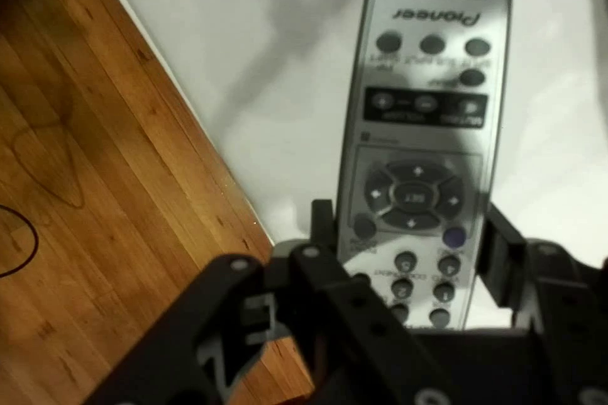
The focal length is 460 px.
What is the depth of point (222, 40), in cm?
25.1
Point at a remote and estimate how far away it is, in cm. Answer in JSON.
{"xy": [426, 91], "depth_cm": 14.1}
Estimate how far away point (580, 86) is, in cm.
23.0
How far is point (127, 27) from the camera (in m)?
0.767
